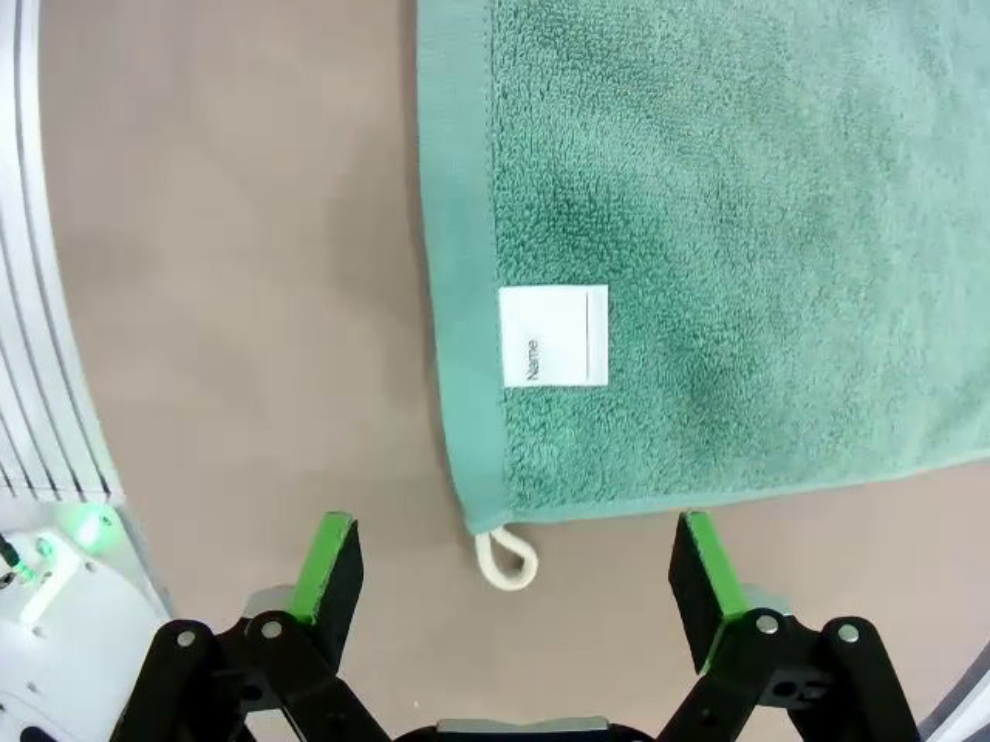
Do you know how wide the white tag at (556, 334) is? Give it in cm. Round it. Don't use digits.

three centimetres

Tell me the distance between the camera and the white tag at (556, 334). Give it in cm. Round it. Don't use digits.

sixteen centimetres

